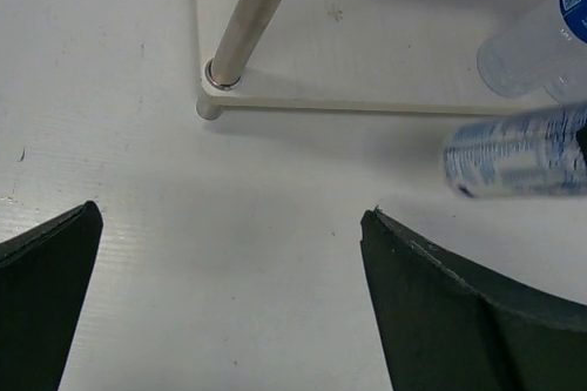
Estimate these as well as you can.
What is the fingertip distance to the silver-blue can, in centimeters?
19.9

